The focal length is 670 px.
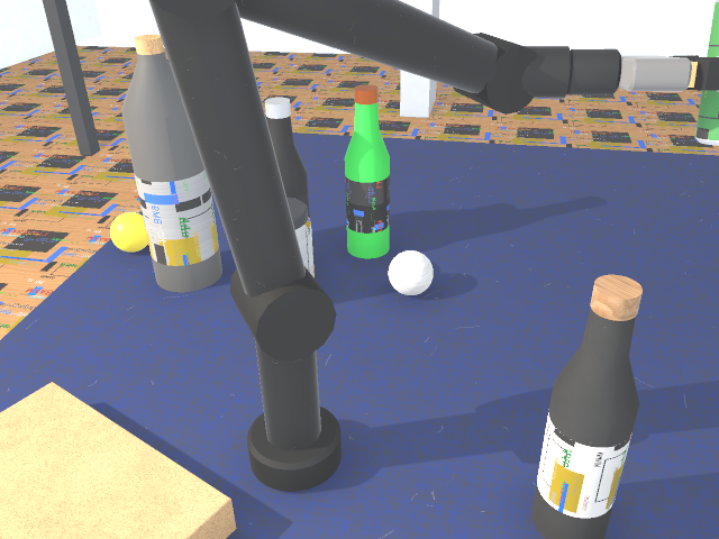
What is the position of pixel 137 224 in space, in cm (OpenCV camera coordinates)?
(-31.0, -6.3, 93.8)

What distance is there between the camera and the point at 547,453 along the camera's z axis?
0.512 m

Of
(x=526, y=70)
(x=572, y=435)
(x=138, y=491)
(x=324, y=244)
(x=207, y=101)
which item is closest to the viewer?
(x=207, y=101)

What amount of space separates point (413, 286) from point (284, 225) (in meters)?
0.371

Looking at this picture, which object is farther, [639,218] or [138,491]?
[639,218]

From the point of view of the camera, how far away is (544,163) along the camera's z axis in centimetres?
122.2

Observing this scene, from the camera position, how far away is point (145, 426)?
664 mm

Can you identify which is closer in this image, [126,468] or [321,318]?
[321,318]

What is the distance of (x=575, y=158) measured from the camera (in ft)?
4.060

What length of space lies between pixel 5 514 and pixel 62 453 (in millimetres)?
68

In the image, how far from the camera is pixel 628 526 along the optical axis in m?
0.554

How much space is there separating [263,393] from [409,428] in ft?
0.541

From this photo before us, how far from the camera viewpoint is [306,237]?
2.612 feet

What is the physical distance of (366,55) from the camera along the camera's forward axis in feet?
1.701

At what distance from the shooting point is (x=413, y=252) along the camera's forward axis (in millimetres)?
838

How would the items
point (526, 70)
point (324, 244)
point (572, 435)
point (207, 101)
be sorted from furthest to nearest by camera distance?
point (324, 244)
point (526, 70)
point (572, 435)
point (207, 101)

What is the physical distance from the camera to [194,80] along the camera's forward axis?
40.7 centimetres

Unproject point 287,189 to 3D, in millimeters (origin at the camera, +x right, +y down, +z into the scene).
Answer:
(-90, -99, 832)

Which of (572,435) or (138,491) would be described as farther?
(138,491)

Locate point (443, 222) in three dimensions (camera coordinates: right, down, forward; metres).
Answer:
(0.128, -0.071, 1.027)

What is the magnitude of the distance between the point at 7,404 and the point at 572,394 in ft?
1.845

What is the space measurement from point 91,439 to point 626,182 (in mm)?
930

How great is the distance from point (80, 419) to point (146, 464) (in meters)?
0.095
